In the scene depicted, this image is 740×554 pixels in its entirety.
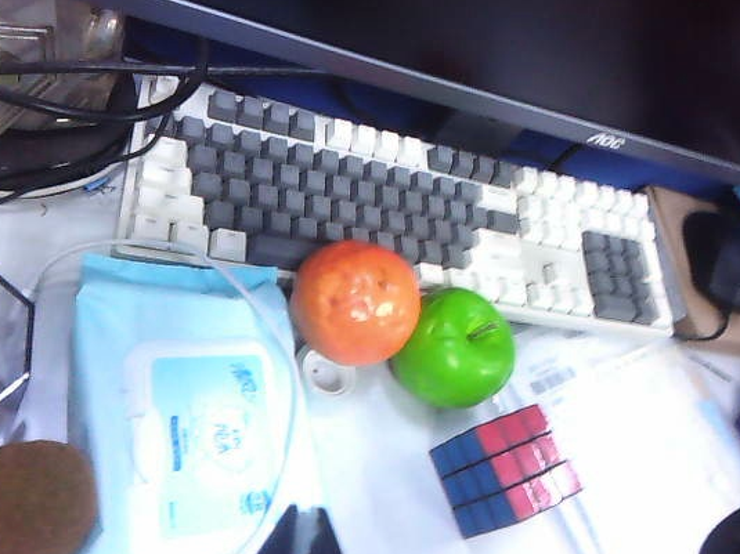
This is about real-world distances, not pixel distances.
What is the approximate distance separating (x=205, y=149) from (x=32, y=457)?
0.718 feet

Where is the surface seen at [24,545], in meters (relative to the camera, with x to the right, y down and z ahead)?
(-0.139, 0.108, 0.255)

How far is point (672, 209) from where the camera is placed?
635 mm

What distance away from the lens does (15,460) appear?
0.264 metres

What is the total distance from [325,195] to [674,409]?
0.334 meters

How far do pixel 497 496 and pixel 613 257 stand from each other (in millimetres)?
251

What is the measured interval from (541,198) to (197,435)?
0.337 meters

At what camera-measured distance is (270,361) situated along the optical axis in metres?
0.359

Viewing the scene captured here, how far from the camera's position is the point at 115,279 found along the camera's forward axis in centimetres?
35.1

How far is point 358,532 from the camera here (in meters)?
0.374

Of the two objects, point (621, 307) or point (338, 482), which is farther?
point (621, 307)

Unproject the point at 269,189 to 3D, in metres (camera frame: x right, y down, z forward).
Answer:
(-0.068, -0.058, 0.419)

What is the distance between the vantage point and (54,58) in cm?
34.6

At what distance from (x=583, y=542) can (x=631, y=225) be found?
0.267 metres

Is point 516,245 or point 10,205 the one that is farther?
point 516,245

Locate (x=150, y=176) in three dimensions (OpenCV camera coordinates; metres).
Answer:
(-0.137, -0.063, 0.391)

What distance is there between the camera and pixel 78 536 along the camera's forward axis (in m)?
0.269

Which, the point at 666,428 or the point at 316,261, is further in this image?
the point at 666,428

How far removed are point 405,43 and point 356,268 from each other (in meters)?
0.124

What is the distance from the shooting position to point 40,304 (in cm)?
36.6

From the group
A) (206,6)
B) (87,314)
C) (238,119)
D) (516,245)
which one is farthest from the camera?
(516,245)

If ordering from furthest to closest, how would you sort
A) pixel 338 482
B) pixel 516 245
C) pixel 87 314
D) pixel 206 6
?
1. pixel 516 245
2. pixel 338 482
3. pixel 87 314
4. pixel 206 6

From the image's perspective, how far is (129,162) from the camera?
394mm
